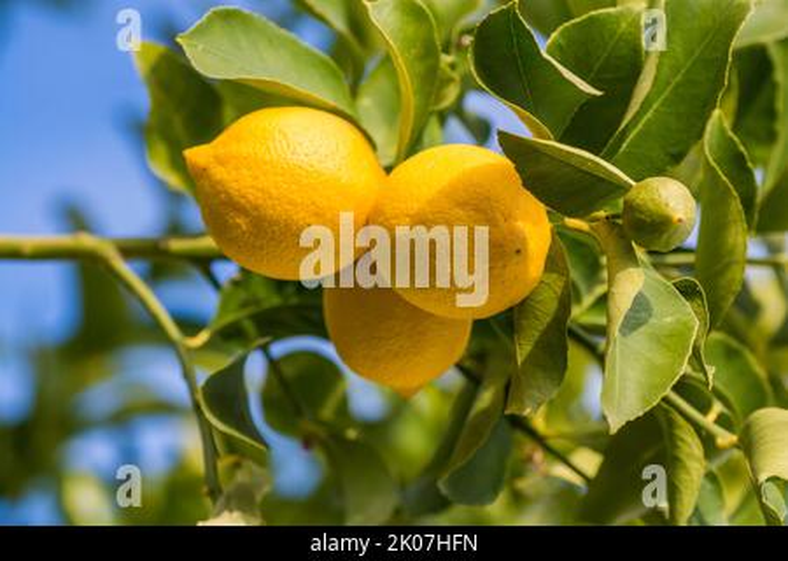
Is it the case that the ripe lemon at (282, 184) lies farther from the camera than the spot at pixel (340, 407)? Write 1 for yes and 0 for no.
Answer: 0
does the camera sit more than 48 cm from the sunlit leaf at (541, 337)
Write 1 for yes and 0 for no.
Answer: 1
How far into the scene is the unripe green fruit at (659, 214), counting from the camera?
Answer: 71.0 cm.
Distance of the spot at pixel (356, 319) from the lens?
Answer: Close to 78.4 cm.
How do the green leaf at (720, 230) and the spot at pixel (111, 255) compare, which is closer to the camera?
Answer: I'd say the green leaf at (720, 230).
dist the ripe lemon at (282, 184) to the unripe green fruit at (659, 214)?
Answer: Close to 14.9 cm.
